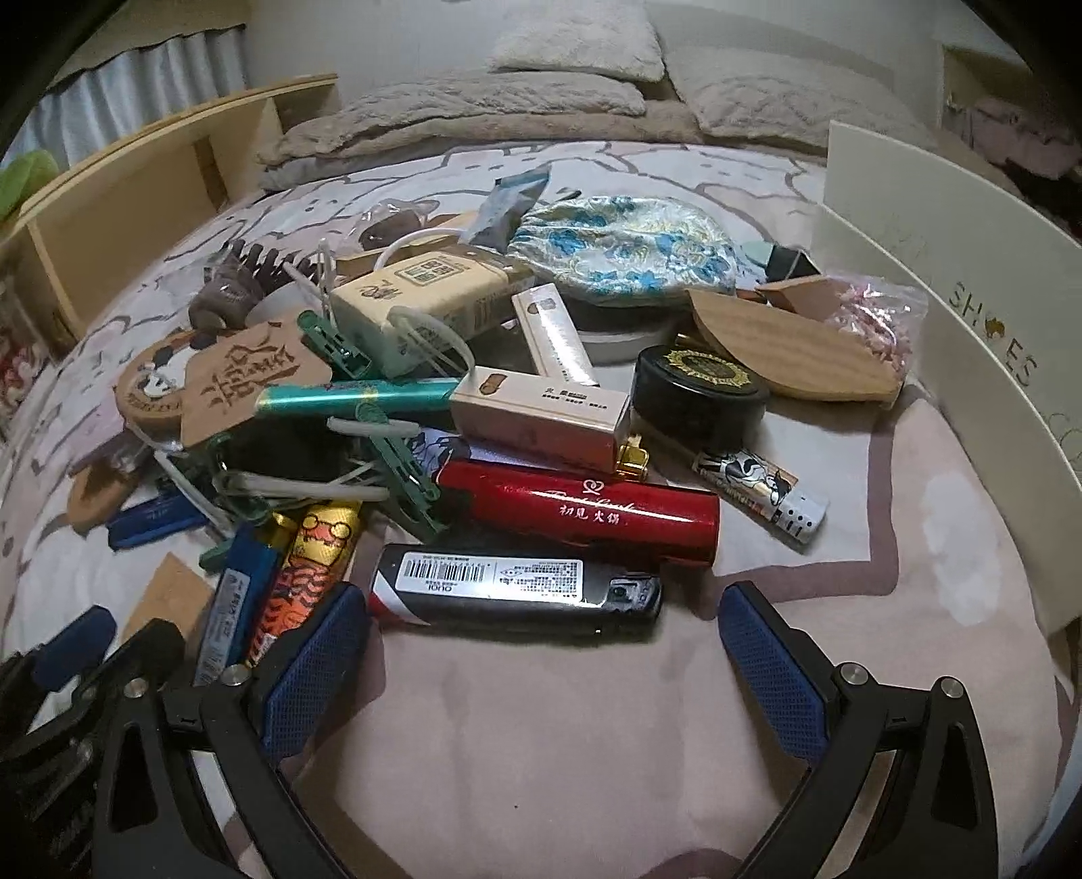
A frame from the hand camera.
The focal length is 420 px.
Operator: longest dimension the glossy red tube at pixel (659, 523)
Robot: 7.2 centimetres
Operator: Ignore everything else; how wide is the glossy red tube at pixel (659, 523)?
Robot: 1.9 centimetres
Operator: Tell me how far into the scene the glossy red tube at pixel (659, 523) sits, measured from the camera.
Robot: 10.4 centimetres
